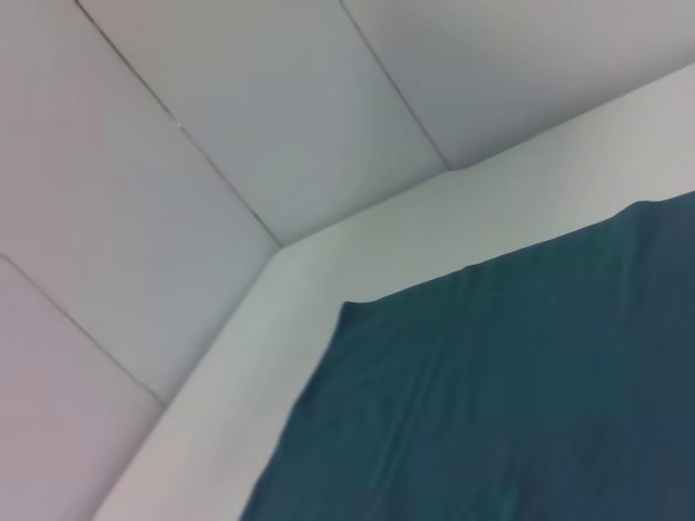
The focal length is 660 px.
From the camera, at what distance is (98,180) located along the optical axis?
1031 mm

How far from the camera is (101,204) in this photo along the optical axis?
1.022 metres

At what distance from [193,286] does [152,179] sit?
7.53 inches

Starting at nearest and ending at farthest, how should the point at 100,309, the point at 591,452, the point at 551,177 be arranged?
the point at 591,452 → the point at 551,177 → the point at 100,309

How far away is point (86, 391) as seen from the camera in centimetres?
92.0

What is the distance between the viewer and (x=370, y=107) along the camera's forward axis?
1014 millimetres

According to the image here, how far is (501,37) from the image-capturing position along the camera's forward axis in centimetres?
87.4

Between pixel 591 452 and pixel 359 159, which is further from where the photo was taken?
pixel 359 159

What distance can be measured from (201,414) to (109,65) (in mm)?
611

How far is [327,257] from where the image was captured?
1.057m

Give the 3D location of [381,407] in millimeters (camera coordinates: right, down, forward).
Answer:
(27, 137, 626)

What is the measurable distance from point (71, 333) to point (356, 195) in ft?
1.639

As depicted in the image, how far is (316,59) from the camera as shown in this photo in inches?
39.27

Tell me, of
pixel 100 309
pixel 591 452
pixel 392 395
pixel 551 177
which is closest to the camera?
pixel 591 452

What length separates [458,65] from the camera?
3.016ft

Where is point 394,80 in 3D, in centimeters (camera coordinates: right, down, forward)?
(6.1, -27.0, 97.1)

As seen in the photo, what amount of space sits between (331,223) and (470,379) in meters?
0.659

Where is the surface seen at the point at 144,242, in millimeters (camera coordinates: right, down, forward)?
(-335, -35, 1063)

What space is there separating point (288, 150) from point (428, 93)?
0.919 ft

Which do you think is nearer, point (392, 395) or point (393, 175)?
point (392, 395)

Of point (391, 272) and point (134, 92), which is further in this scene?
point (134, 92)

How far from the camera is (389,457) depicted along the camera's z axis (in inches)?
22.05

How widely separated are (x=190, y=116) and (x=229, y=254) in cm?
25.1
